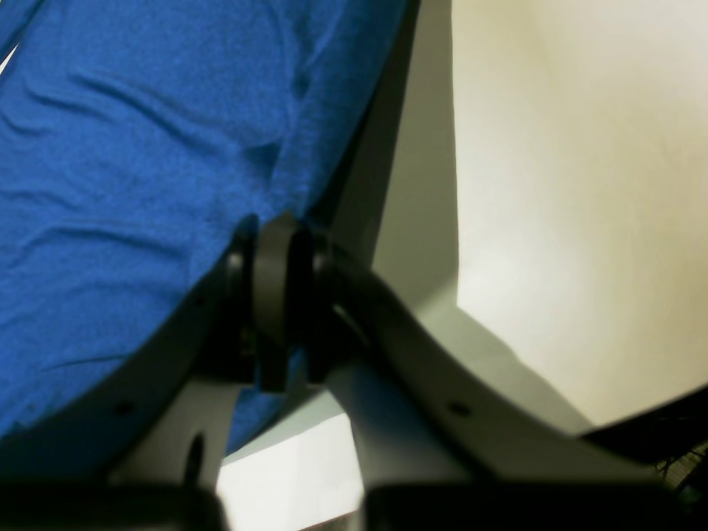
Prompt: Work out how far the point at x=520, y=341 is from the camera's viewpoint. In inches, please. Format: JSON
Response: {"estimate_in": 5.7}

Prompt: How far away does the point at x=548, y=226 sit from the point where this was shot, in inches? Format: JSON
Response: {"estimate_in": 5.8}

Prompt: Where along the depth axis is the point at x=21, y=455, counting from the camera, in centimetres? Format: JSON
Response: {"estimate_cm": 4.5}

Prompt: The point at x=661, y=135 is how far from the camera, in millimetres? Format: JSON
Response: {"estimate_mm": 139}

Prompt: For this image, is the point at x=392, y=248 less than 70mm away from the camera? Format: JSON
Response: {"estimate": false}

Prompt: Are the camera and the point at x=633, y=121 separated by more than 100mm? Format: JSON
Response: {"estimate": true}

